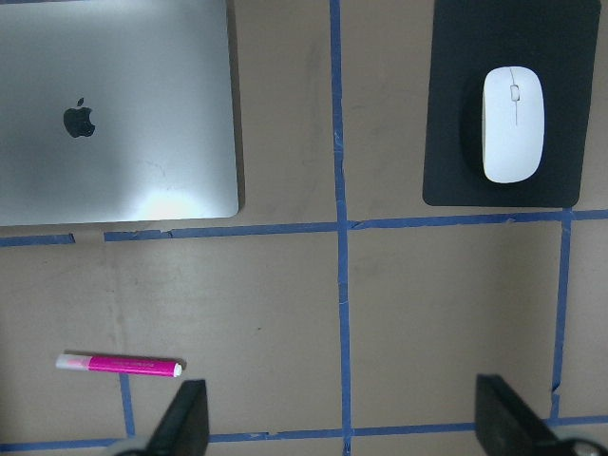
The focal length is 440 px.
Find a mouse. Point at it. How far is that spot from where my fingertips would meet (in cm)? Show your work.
Where the fingertips would meet: pixel (338, 387), depth ≈ 16.0 cm
Mouse: pixel (513, 124), depth ≈ 42.3 cm
Ahead = object depth - fingertip depth = 42.3 - 16.0 = 26.3 cm
Right of the fingertips ≈ 18.7 cm
Down from the fingertips ≈ -15.6 cm
Straight-line distance = sqrt(ahead^2 + right^2 + down^2) = sqrt(26.3^2 + 18.7^2 + (-15.6)^2) = 35.8 cm
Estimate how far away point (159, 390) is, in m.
0.497
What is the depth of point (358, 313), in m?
0.483
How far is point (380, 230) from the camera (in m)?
0.467
